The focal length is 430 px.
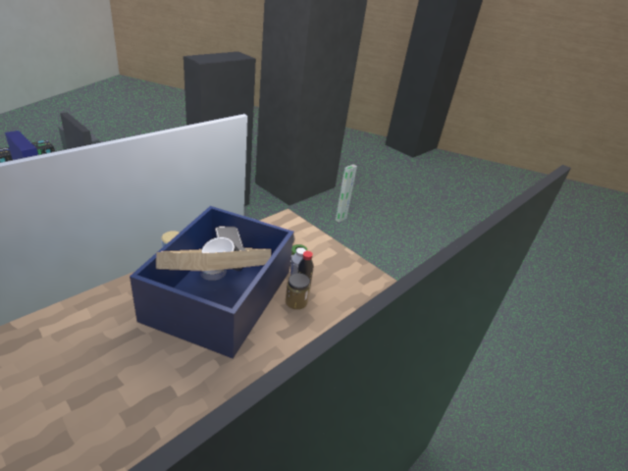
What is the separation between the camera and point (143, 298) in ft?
3.73

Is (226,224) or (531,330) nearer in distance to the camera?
(226,224)

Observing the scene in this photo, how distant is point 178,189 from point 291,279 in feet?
2.34

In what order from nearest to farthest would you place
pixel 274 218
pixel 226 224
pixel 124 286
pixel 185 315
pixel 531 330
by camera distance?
pixel 185 315, pixel 124 286, pixel 226 224, pixel 274 218, pixel 531 330

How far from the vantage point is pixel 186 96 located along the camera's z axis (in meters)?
2.41

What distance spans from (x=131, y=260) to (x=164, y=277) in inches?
21.91

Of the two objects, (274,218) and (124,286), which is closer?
(124,286)

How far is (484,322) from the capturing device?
1192 mm

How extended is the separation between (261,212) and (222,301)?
168.2 cm

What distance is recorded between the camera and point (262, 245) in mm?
1423

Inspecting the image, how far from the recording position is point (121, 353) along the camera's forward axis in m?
1.11

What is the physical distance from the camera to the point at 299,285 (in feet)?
4.18

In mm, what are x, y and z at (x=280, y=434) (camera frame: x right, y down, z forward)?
(-39, 228, 494)

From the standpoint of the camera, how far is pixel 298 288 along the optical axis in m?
1.27

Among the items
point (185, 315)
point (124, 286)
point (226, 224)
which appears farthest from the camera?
point (226, 224)

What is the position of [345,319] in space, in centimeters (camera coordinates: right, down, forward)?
(3.8, 10.0, 51.4)

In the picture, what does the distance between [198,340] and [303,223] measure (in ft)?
2.32

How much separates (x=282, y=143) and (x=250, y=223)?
1598 mm

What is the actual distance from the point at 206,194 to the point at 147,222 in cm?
27.4

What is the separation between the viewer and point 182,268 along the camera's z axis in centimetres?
112.3

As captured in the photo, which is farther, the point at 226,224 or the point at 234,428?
the point at 226,224

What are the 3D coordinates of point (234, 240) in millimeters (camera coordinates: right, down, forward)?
(-251, 17, 1352)

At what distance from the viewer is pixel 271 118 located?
9.416ft
